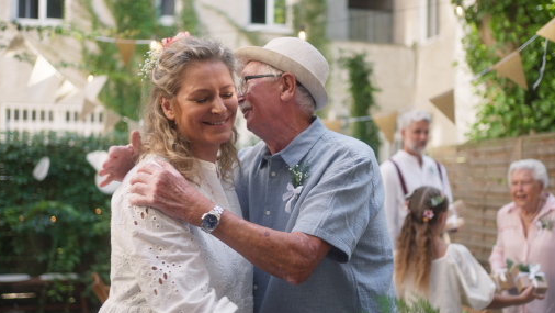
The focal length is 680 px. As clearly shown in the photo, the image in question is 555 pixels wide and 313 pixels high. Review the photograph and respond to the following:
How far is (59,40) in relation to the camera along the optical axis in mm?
14018

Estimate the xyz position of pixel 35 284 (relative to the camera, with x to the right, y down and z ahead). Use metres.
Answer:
(-3.13, 1.66, 8.81)

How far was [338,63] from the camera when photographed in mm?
14258

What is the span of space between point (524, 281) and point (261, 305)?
253cm

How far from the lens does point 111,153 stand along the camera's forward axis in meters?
2.51

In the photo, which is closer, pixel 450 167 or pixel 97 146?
pixel 450 167

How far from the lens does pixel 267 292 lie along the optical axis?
227 cm

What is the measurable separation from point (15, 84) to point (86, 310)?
6.40 metres

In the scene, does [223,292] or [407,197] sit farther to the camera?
[407,197]

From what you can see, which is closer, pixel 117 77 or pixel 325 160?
pixel 325 160

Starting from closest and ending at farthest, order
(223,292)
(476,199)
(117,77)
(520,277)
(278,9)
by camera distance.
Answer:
(223,292)
(520,277)
(476,199)
(117,77)
(278,9)

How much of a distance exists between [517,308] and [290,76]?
9.96 feet

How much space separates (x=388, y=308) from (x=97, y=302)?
8.00 m

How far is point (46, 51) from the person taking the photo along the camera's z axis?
13993mm

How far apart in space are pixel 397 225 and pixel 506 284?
1.27 metres

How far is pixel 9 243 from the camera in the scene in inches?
358

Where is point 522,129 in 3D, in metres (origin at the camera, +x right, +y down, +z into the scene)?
(2.60, -0.29, 7.24)

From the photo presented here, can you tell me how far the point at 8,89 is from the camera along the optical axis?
13435 millimetres

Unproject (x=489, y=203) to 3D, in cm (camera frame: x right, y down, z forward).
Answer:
(214, 48, 688)

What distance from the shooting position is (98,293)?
455 centimetres

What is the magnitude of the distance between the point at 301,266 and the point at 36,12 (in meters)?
13.6

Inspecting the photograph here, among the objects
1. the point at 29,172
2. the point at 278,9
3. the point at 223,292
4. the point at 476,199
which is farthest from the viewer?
the point at 278,9

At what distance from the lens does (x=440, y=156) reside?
8344 millimetres
